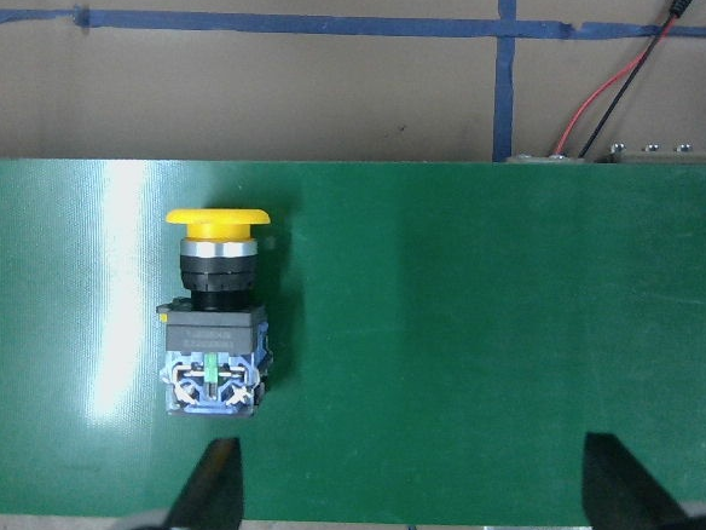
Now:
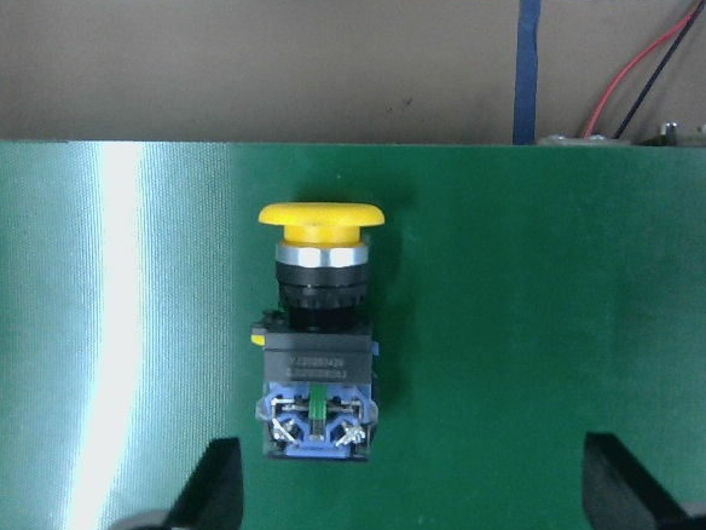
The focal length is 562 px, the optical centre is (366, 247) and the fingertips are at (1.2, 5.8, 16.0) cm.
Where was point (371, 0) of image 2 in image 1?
[369, 42]
